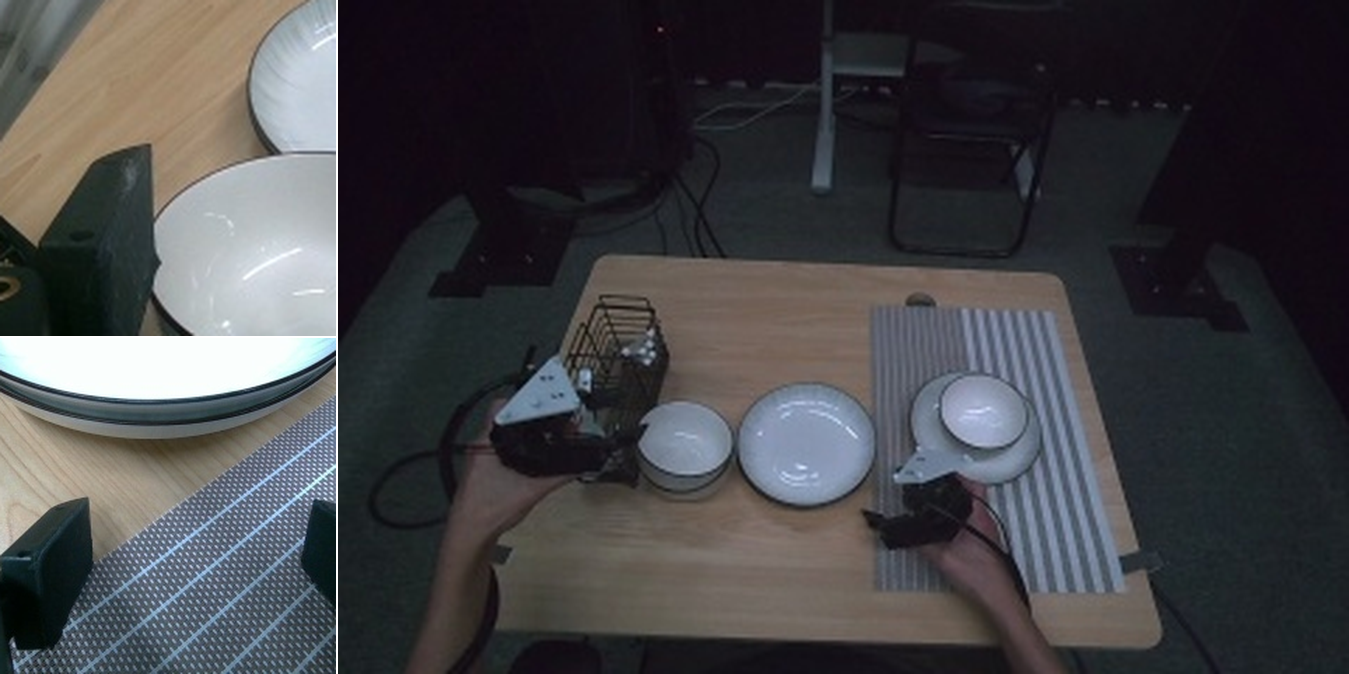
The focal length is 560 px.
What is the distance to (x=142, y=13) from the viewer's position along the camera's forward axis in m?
0.442

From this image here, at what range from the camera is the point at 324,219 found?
0.757ft

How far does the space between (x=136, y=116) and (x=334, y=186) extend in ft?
0.571

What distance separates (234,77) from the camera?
37.5 centimetres

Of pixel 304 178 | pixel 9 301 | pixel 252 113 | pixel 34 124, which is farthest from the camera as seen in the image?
pixel 34 124

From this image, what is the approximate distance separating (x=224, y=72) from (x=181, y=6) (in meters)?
0.089

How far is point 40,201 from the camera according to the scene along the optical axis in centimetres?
34.3

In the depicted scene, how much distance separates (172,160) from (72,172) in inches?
2.47

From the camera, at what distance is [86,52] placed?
1.397 ft

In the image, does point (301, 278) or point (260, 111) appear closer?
point (301, 278)

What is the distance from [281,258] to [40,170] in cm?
18.2

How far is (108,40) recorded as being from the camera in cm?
42.9

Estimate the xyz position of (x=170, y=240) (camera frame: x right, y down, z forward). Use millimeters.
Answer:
(1, 27, 211)

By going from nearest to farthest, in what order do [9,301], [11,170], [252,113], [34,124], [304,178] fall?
[9,301] → [304,178] → [252,113] → [11,170] → [34,124]

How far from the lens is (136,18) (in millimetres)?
440

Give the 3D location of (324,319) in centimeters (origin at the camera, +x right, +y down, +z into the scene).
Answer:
(6.6, 6.4, 22.8)

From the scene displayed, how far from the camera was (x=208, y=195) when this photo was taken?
226mm

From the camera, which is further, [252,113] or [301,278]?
[252,113]

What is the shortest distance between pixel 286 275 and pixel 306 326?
0.075ft

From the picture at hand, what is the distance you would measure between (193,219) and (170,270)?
26 mm

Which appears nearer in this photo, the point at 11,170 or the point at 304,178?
the point at 304,178

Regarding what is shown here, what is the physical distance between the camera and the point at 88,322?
0.076 m

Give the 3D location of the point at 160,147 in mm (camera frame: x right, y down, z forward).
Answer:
(-4, -13, 350)
